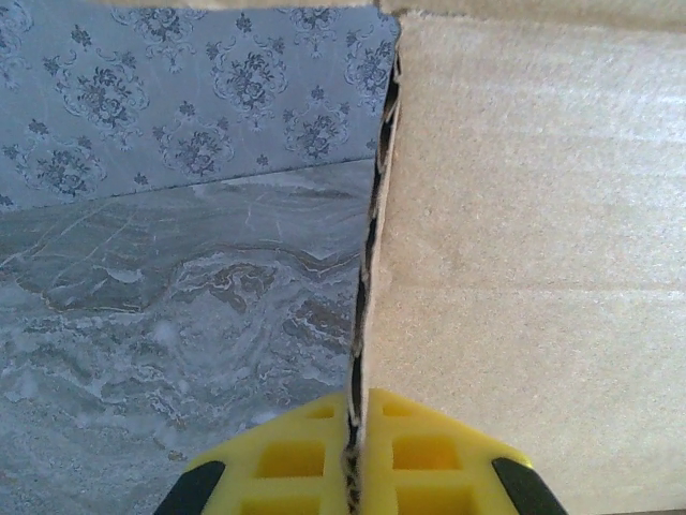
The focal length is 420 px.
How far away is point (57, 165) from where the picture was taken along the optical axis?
363mm

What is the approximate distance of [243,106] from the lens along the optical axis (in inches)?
14.76

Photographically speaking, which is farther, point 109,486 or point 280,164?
point 280,164

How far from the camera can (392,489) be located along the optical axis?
0.185ft

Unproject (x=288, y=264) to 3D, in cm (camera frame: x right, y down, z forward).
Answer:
(-5.0, 0.5, 35.7)

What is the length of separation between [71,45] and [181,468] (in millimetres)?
303

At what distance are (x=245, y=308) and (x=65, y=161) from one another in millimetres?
211

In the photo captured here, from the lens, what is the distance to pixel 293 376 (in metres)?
0.293

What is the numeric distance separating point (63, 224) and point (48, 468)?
0.214 meters

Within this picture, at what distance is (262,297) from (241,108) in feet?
0.564

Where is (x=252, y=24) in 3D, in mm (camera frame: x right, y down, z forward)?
(-75, -183, 327)

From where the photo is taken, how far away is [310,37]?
1.139 ft

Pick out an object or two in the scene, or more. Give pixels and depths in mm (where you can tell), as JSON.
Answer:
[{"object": "paper box", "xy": [525, 268]}, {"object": "floral-patterned wall", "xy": [161, 97], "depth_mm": 347}]

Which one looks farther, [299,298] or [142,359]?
[299,298]

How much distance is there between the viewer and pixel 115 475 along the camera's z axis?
247 millimetres

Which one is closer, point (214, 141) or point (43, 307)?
point (43, 307)

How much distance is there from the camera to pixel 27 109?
324 mm

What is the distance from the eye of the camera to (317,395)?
284mm
